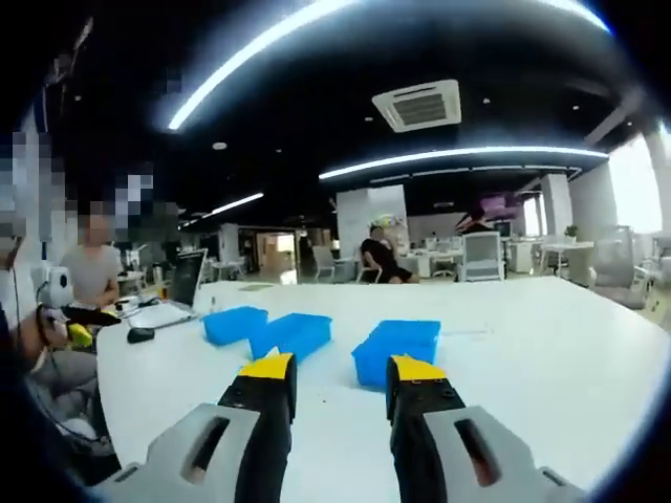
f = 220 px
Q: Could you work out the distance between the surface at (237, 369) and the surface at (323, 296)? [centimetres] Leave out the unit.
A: 67.8
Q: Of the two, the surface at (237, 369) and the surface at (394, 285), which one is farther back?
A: surface at (394, 285)
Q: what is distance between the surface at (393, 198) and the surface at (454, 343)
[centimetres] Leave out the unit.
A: 404.2
